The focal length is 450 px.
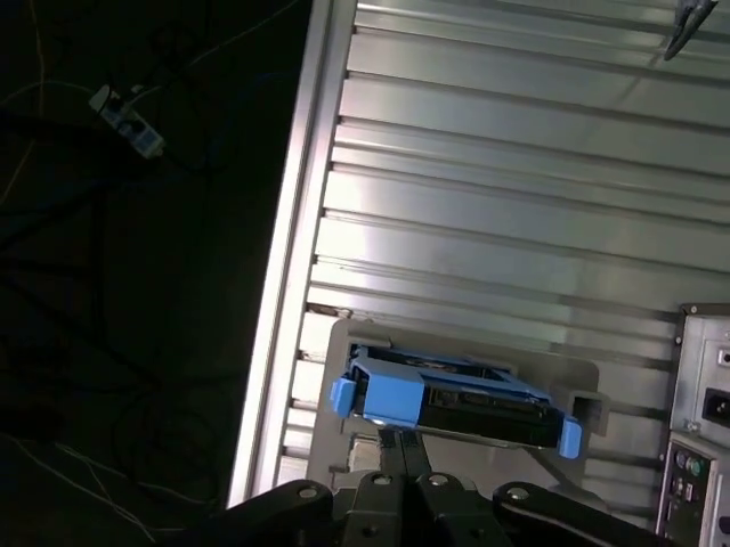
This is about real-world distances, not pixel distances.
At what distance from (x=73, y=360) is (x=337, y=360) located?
1.16 m

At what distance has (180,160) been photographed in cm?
123.0

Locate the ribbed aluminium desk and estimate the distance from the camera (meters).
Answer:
(513, 171), 0.375 meters

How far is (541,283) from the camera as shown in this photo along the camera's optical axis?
1.214 feet

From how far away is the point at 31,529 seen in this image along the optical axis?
1.22 metres

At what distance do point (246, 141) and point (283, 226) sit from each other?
0.95 m

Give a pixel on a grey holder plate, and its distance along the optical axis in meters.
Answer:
[343,343], 0.358 meters

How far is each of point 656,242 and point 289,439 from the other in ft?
1.13

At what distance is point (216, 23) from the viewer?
1246 mm

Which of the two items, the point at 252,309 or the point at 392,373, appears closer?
the point at 392,373

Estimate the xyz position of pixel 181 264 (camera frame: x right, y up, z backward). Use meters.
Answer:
(-0.495, 0.039, -1.219)

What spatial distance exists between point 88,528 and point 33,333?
1.810 feet

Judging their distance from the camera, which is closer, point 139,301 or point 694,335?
point 694,335

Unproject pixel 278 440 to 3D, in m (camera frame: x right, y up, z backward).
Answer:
(-0.070, -0.132, -0.369)

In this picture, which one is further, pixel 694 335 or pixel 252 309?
pixel 252 309

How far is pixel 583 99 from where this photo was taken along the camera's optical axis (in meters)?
0.38

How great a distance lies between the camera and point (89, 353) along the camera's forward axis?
1216 millimetres

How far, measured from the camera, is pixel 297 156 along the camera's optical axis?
37.7 centimetres

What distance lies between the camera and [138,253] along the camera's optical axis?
4.003ft
